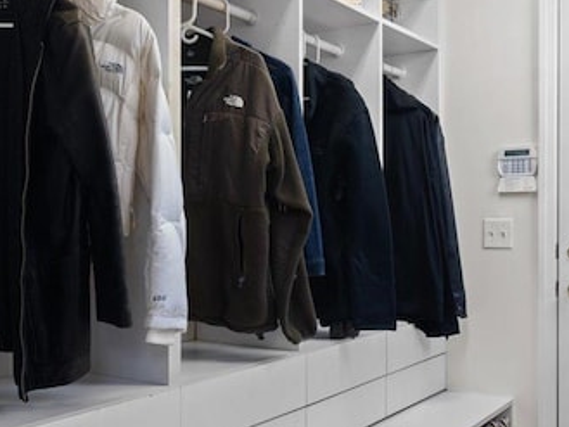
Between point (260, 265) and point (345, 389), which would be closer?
point (260, 265)

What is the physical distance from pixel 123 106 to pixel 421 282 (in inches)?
53.9

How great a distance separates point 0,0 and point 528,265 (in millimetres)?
2112

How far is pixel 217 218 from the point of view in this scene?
6.23 ft

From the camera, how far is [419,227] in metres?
2.59

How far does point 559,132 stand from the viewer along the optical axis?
108 inches

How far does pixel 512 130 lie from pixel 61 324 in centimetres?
205

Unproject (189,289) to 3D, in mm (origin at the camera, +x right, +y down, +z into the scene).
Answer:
(-249, 202, 1915)

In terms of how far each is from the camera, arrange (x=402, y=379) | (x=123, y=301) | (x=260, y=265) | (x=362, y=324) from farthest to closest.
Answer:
1. (x=402, y=379)
2. (x=362, y=324)
3. (x=260, y=265)
4. (x=123, y=301)

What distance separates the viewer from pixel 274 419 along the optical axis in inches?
76.6

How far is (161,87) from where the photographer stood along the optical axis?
64.4 inches

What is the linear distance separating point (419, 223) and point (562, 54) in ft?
2.98

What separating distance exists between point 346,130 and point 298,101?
0.28 metres

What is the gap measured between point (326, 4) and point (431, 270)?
3.27ft

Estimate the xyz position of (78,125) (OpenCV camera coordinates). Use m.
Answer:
(-0.40, -0.17, 1.44)

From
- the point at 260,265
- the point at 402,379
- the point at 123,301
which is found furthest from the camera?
the point at 402,379

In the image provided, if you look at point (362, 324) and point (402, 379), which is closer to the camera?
point (362, 324)

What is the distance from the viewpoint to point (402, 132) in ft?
8.73

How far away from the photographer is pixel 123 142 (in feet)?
5.28

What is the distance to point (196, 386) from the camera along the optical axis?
1.71 m

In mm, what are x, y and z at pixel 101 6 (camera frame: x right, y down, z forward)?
(-407, -463, 1649)

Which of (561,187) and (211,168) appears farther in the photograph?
(561,187)

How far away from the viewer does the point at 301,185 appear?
6.27ft
